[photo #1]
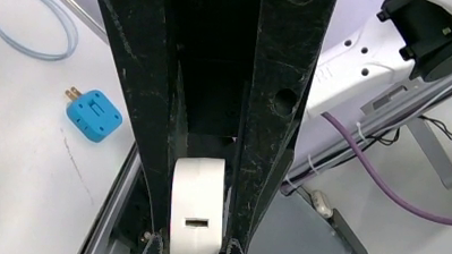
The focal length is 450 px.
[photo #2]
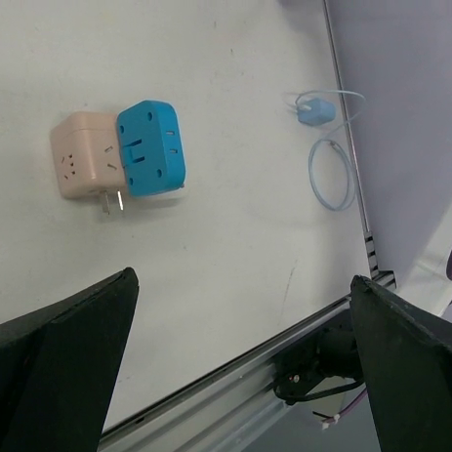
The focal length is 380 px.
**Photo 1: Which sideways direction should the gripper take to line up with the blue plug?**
left

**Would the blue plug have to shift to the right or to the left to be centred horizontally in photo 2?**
right

